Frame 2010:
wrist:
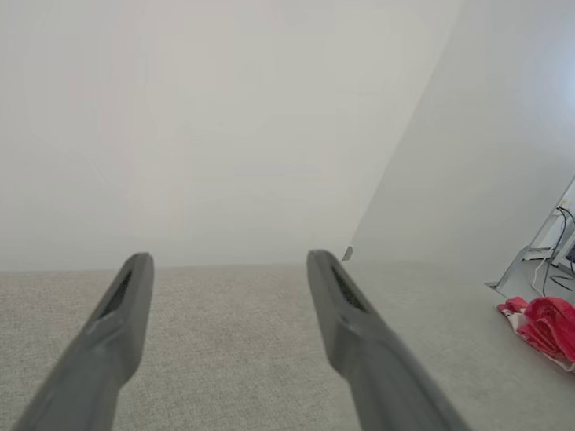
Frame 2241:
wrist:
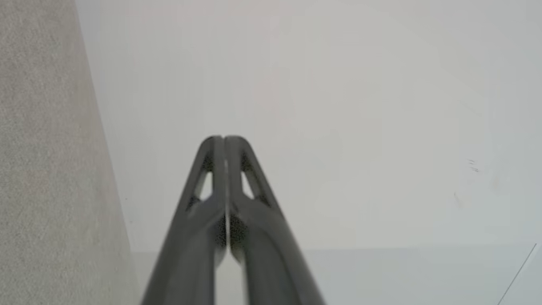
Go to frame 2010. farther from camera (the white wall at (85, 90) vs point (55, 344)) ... The white wall at (85, 90).
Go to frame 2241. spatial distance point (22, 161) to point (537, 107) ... 27 inches.
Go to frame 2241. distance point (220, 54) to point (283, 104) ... 5 inches.
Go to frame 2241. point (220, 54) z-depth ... 23 inches.
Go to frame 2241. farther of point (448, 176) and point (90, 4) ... Point (448, 176).
